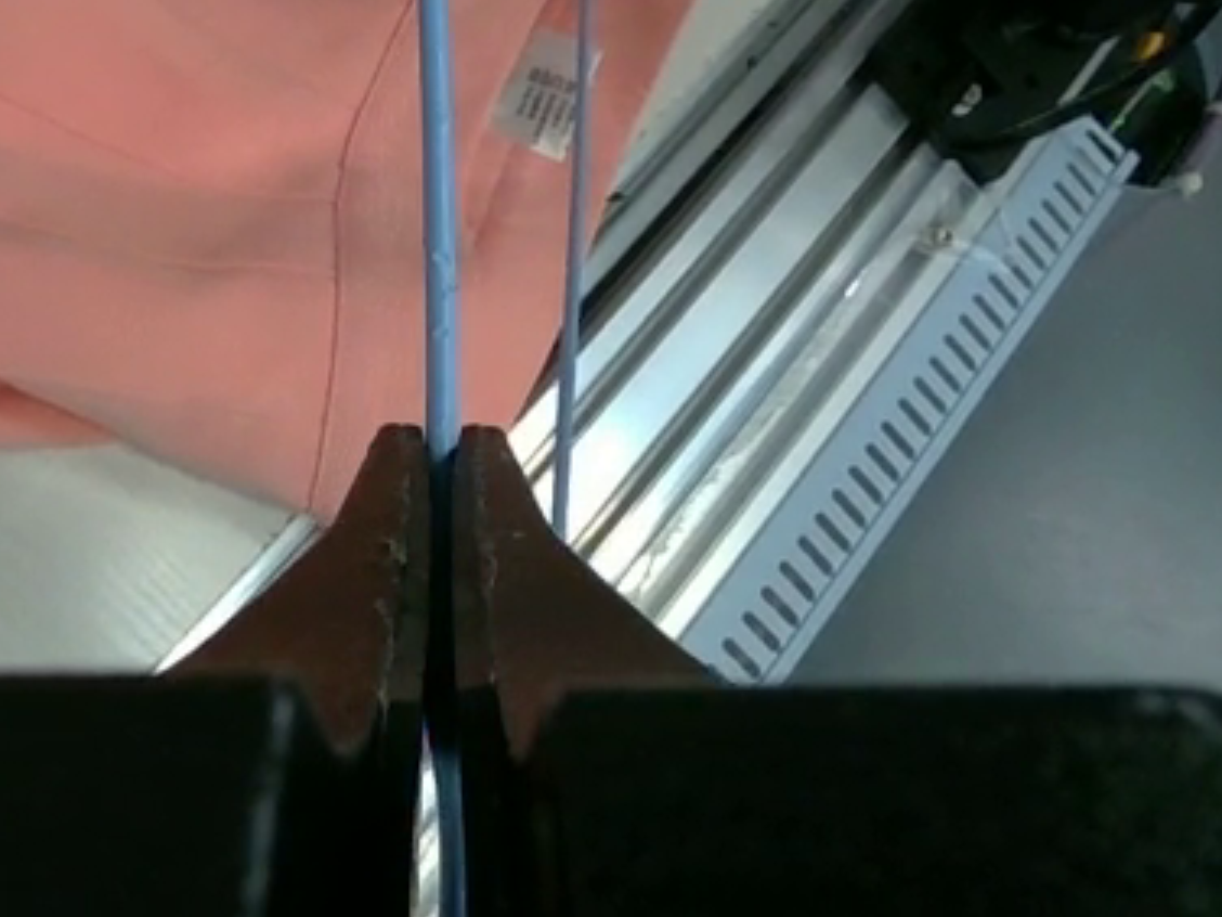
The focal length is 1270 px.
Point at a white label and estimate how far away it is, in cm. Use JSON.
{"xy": [537, 105], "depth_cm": 41.5}
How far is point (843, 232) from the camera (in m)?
0.47
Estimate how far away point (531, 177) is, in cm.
41.0
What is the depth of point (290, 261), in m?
0.35
